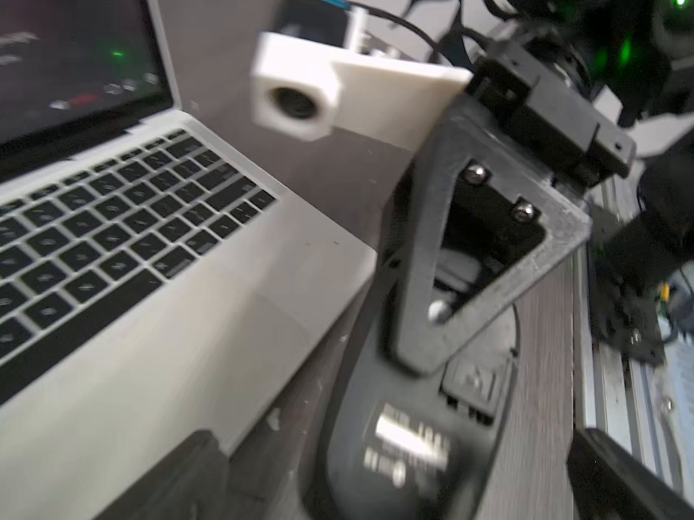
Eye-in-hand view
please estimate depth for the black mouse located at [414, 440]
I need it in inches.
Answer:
4.0
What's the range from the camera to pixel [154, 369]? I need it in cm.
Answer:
21.5
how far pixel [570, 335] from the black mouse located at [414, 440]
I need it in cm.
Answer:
28.0
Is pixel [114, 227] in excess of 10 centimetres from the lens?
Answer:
yes
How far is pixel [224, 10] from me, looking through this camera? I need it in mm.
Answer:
479
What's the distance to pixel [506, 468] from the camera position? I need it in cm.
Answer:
23.5
